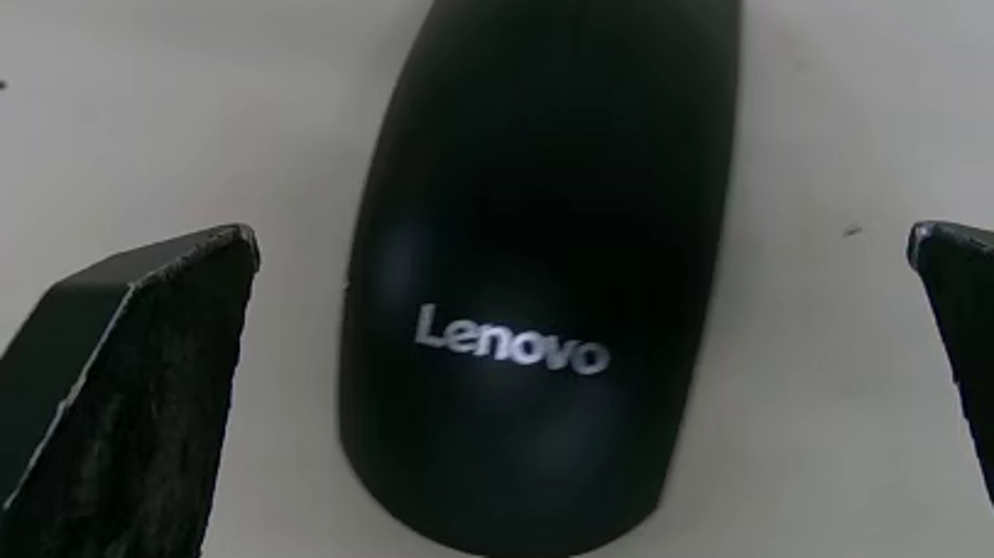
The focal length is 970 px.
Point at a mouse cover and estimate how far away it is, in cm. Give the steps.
Position in the image: (544, 275)
Opposite edges: (357, 210), (713, 277)
Apparent size = √((713 - 357)² + (277 - 210)²) = 362 px
True size ≈ 5.3 cm
Depth = focal length × true size / apparent size = 970 × 5.3 / 362 = 14.2 cm
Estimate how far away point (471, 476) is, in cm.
12.7
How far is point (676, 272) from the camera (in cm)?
13.3
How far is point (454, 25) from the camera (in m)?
0.16
